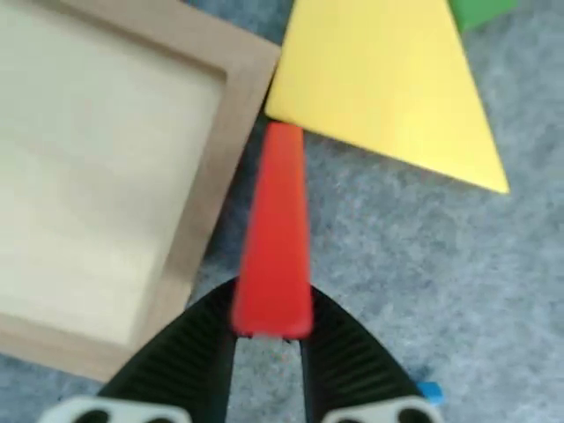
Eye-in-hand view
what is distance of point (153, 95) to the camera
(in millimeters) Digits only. 105
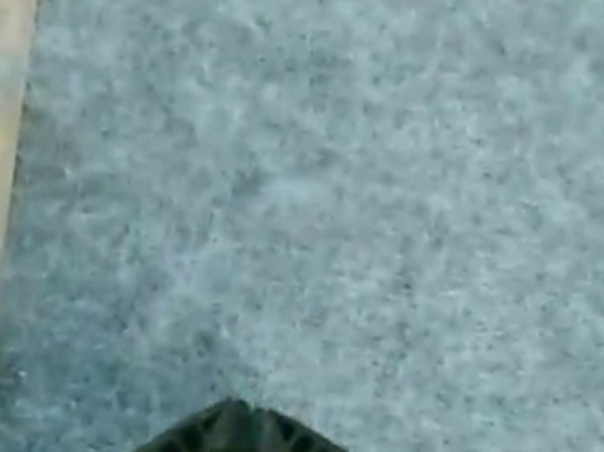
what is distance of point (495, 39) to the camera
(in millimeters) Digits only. 170
